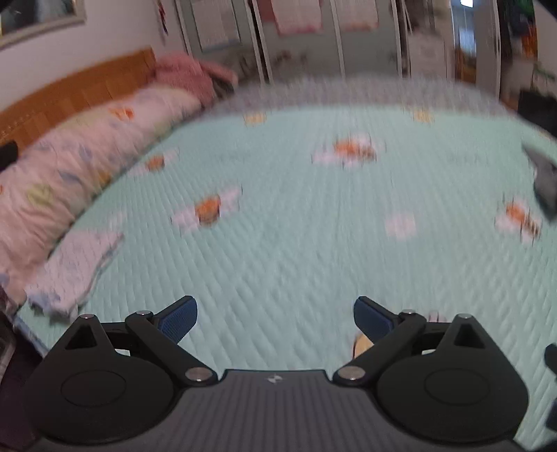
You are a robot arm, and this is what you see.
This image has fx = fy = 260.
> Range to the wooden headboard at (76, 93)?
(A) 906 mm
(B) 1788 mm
(A)
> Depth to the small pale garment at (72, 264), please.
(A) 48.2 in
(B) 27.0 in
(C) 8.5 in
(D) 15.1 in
(D)
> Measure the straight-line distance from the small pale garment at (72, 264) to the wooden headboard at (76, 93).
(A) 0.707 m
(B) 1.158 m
(B)
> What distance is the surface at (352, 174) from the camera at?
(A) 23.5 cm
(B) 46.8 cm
(B)
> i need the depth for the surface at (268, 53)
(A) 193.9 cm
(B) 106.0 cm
(A)
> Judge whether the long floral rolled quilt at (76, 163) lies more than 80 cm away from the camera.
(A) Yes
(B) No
(B)
